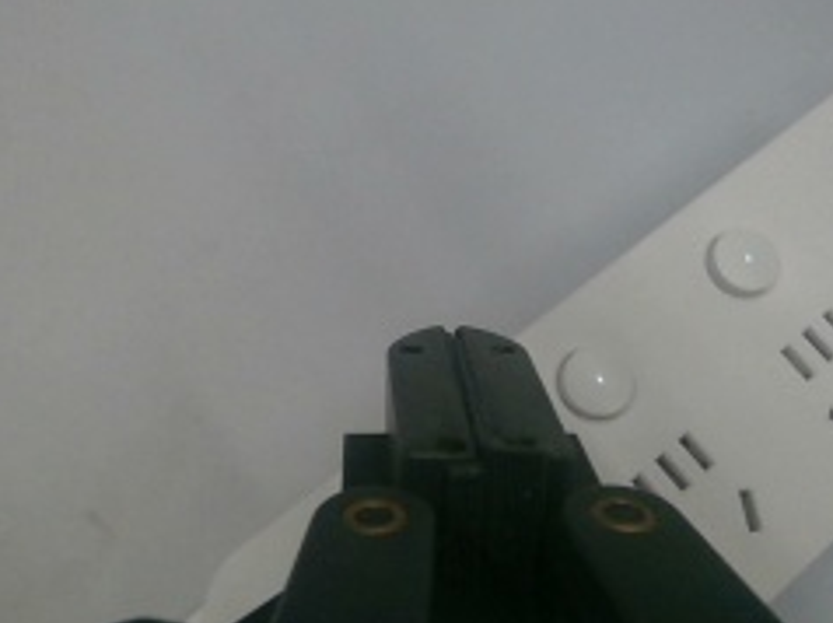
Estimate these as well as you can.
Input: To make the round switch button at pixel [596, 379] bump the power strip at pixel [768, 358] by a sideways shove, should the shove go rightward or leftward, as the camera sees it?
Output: Rightward.
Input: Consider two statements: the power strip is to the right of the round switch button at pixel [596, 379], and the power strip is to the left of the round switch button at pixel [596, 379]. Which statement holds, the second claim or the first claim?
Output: The first claim.
